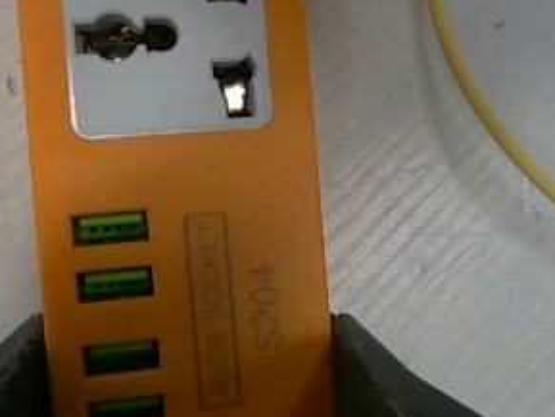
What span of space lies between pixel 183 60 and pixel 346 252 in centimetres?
6.0

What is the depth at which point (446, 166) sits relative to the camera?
6.65 inches

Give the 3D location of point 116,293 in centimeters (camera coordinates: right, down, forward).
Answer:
(-2.7, 1.4, 12.5)

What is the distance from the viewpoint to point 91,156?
4.87 inches

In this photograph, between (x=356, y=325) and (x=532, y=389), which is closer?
(x=356, y=325)

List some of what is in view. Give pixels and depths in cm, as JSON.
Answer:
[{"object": "orange power strip", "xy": [162, 179], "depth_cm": 12.6}]

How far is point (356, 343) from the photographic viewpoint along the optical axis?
125mm

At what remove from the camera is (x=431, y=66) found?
16.8 centimetres

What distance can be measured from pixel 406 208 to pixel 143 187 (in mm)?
66

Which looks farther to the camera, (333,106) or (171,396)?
(333,106)

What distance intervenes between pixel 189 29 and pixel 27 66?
28 millimetres

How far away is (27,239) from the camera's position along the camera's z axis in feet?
0.492

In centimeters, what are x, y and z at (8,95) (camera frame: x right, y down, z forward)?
(-5.5, -2.3, 14.9)

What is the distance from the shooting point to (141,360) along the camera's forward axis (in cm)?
12.6

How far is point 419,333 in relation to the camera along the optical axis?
6.61 inches

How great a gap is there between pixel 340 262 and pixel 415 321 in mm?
22

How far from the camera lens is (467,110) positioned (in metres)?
0.170
